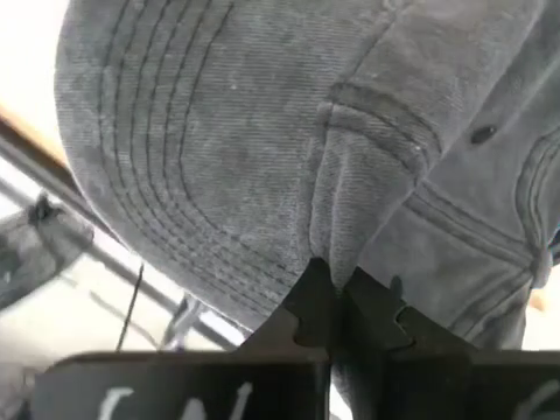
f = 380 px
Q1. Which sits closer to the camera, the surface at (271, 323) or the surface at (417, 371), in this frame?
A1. I'd say the surface at (417, 371).

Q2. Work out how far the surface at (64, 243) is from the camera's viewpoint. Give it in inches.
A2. Close to 52.1 in.

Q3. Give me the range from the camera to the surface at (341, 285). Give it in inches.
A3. The depth is 3.5 in.

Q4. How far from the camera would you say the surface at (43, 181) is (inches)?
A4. 13.2 in.

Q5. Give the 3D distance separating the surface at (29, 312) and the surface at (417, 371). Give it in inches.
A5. My estimate is 87.2 in.

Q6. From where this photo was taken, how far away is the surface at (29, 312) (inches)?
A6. 72.6 in or so.

